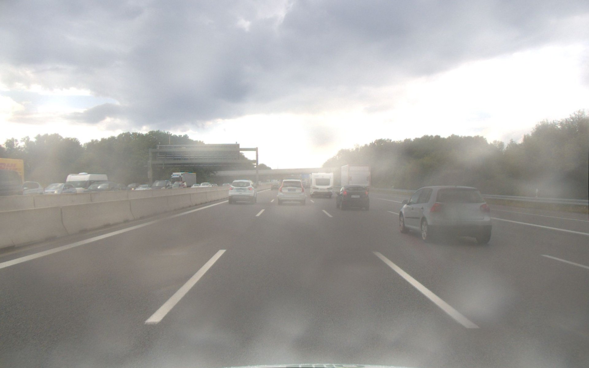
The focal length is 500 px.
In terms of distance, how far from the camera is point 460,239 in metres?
11.6

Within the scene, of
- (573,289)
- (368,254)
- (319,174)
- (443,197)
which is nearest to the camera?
(573,289)

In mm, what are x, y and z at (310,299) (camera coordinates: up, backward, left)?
(-1498, -6579, -154)

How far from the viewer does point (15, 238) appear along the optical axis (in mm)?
11334

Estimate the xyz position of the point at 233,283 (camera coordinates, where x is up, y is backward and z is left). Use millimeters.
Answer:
(-1488, -7545, 996)

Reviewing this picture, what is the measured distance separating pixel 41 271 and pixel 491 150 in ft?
225

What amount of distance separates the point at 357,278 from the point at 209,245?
503 centimetres

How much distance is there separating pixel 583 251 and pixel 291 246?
6.84 meters

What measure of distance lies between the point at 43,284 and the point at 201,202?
27697 mm

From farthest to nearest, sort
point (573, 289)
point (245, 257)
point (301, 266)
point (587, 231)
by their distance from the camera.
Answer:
point (587, 231)
point (245, 257)
point (301, 266)
point (573, 289)

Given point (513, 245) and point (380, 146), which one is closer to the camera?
point (513, 245)

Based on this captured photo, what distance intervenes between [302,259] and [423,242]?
4.63 m

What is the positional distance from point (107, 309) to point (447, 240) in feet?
27.5

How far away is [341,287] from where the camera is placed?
733cm

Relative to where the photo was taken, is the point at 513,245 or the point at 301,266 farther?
the point at 513,245

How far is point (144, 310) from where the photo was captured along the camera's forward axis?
593cm

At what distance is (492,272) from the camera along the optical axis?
871 cm

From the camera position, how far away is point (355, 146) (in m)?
54.3

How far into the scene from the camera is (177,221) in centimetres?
1941

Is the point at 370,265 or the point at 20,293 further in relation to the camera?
the point at 370,265

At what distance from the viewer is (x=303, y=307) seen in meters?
6.25

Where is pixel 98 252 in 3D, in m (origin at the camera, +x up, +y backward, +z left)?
(-1.48, -10.78, 4.36)

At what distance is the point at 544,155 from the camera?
51440 mm
